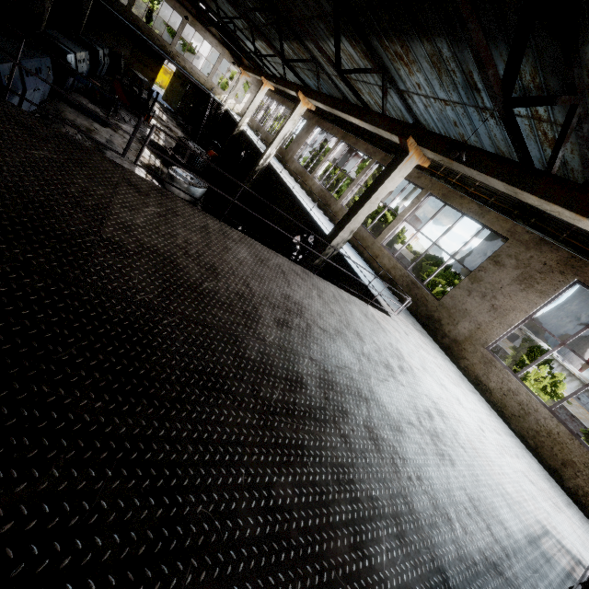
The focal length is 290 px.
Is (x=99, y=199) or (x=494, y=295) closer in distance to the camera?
(x=99, y=199)

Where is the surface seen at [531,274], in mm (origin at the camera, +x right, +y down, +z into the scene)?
(6353, -530, 7895)

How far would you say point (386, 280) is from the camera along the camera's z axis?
37.1 feet

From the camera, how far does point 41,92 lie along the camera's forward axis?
12.1 meters

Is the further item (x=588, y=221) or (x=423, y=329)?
(x=423, y=329)

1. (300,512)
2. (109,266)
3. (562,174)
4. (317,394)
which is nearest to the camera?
(300,512)

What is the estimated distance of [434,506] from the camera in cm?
274

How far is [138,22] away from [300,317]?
35.4 m

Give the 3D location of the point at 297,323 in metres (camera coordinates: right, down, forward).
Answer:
(0.04, 0.36, 3.71)

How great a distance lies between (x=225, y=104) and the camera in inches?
1155

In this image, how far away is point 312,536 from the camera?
67.9 inches

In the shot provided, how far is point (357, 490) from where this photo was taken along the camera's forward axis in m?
2.24

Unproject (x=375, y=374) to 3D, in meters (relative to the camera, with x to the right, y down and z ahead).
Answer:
(1.15, 1.12, 4.16)

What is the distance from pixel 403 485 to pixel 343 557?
1155mm

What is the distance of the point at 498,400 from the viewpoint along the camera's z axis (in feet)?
24.5

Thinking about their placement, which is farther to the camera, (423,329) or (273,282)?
(423,329)

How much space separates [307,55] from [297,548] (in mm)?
20702

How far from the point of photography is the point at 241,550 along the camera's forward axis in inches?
56.2

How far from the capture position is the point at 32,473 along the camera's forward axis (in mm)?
1149

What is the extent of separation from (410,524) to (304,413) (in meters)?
1.19

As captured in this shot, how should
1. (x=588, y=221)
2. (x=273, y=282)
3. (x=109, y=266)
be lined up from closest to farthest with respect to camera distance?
1. (x=109, y=266)
2. (x=273, y=282)
3. (x=588, y=221)

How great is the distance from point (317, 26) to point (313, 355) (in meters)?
14.6

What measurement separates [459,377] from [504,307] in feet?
7.74
